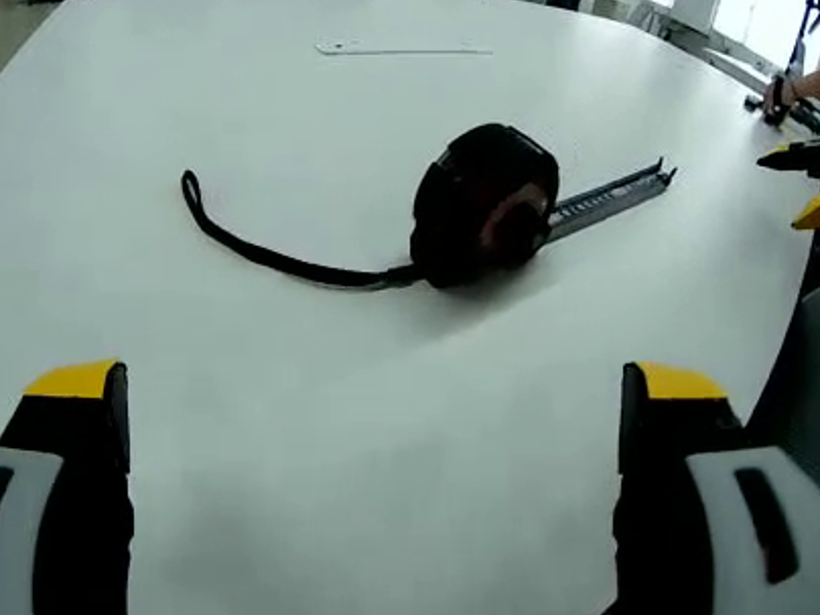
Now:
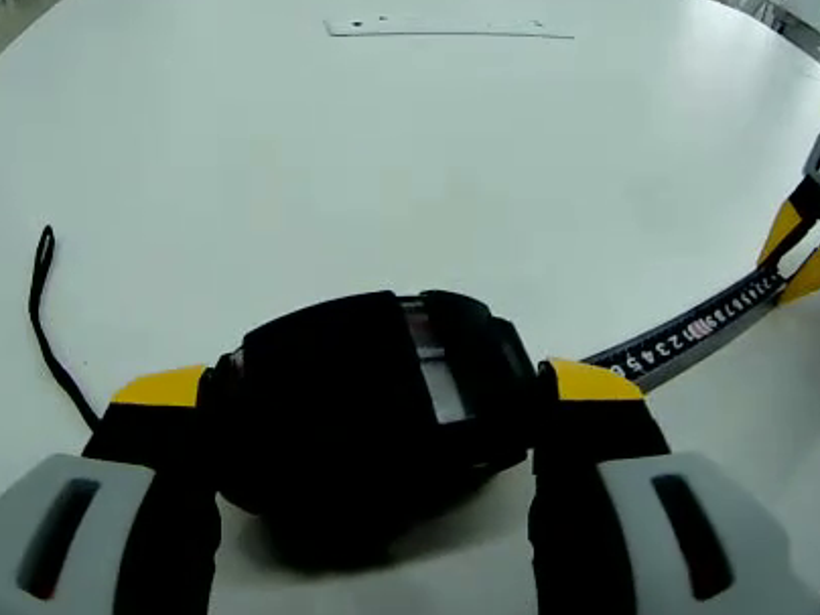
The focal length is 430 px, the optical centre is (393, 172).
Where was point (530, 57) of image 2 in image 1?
[467, 66]
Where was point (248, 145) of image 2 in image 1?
[311, 119]
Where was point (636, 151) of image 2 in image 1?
[552, 118]
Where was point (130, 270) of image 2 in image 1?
[272, 189]
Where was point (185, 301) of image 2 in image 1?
[324, 199]
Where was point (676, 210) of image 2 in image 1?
[586, 147]
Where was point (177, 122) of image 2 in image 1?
[246, 107]
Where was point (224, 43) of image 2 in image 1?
[242, 58]
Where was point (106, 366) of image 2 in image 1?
[286, 241]
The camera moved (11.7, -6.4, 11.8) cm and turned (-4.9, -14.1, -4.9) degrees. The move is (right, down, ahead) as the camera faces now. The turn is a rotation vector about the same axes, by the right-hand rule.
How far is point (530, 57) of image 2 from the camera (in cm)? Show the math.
In image 1: (467, 66)
Lens distortion: too large to triangulate
Depth by eye ≈ 41.0 cm
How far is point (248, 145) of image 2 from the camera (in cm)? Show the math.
In image 1: (311, 119)
Lens distortion: small
With the camera's turn undone = (311, 119) rotated by (4.9, 14.1, 4.9) degrees = (424, 80)
Parallax in x = 424 − 248 = 176 px
Pixels from centre = 424 − 393 = 31 px
Depth = (focal length × move right − pixels from centre × move ahead) ÷ parallax = (430 × 11.7 − 31 × 11.8) ÷ 176 = (5031 − 365.8) ÷ 176 = 4665.2 ÷ 176 = 26.5 cm
